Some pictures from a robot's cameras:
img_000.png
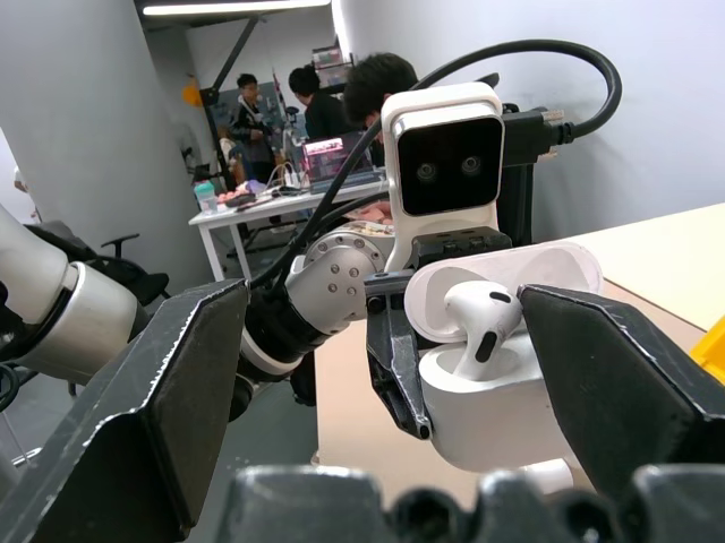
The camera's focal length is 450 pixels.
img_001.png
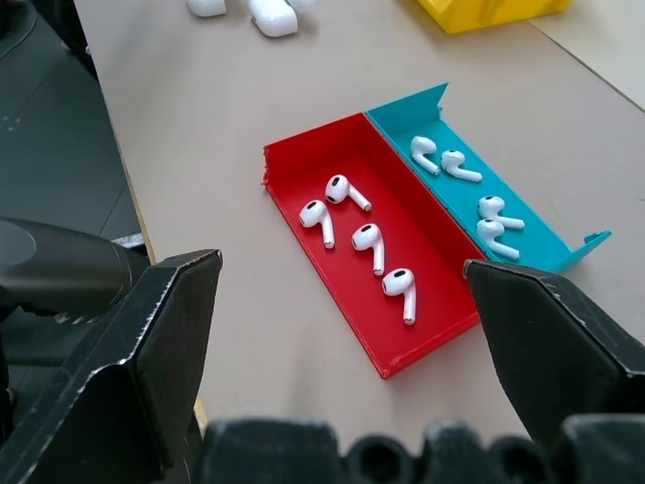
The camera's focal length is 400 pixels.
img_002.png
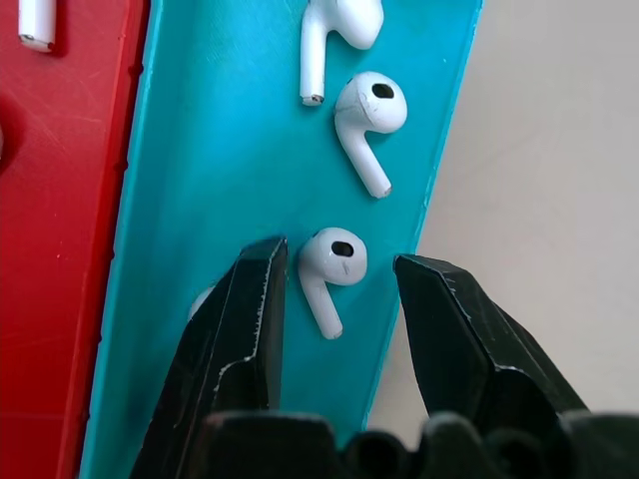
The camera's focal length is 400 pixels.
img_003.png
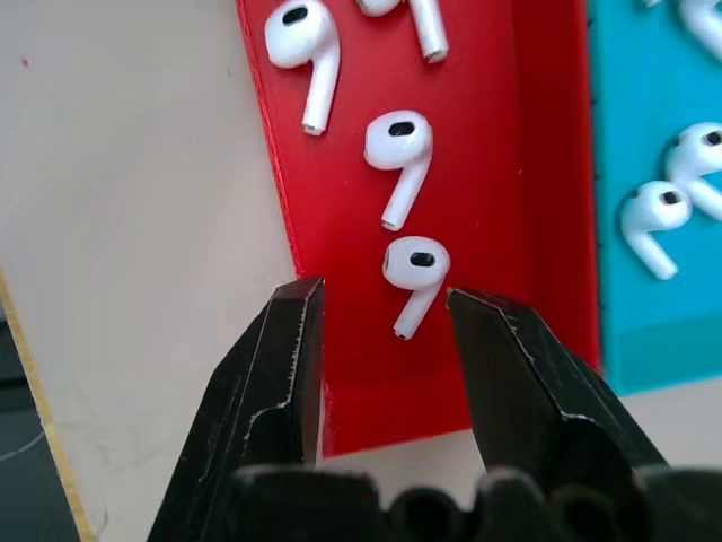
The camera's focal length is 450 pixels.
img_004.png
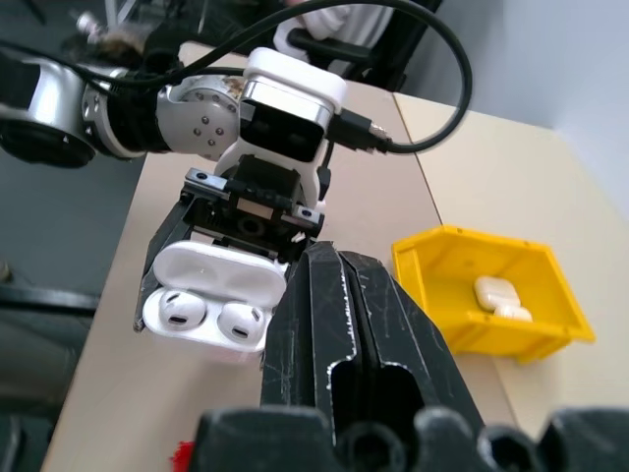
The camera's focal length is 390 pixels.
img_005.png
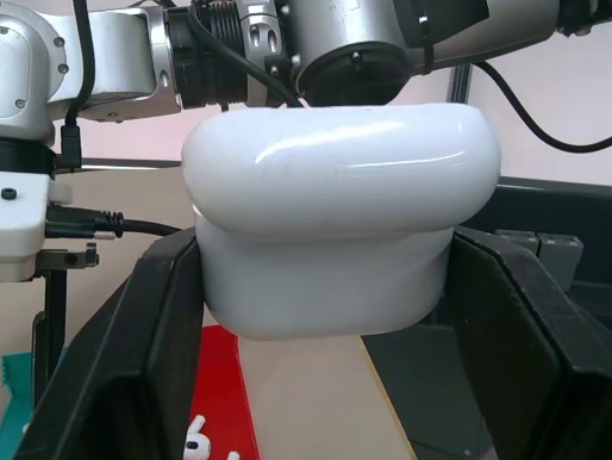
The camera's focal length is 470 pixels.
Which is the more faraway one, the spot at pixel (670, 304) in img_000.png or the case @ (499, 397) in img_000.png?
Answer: the spot at pixel (670, 304) in img_000.png
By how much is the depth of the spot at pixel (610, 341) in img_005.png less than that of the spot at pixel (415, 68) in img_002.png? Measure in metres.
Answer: 0.036m
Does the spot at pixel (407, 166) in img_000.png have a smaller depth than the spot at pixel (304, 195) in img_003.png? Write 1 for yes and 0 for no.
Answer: 0
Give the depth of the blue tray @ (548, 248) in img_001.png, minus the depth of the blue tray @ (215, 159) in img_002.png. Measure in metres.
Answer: 0.151m
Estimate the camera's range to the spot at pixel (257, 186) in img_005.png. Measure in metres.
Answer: roughly 0.071m
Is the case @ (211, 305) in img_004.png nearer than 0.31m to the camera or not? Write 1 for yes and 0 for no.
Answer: 1
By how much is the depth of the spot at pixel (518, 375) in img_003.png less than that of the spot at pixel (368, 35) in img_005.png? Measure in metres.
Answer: 0.170m
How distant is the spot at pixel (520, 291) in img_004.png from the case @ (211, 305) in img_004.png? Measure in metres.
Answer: roughly 0.421m
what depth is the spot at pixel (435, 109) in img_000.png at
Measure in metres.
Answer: roughly 0.170m
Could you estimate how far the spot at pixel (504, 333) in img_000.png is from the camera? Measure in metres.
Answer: roughly 0.106m
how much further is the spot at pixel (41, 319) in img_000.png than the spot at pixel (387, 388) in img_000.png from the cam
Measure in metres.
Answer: roughly 0.097m
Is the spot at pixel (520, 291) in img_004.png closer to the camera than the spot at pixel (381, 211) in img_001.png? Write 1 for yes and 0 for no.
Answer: 0
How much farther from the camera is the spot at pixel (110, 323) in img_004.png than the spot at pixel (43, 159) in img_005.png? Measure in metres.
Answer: 0.094m
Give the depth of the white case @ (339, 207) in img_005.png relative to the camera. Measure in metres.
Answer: roughly 0.073m
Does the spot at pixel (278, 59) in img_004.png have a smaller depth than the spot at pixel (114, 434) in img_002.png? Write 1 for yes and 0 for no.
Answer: 0
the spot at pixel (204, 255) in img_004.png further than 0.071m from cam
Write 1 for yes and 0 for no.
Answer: 1
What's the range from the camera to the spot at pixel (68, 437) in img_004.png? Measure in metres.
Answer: roughly 0.264m
